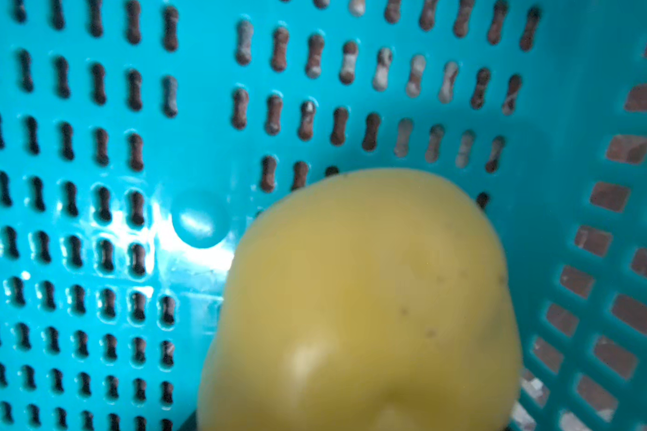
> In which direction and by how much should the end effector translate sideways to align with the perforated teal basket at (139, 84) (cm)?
5.5 to the left
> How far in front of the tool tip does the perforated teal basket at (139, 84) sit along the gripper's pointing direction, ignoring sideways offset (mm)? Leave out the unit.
28
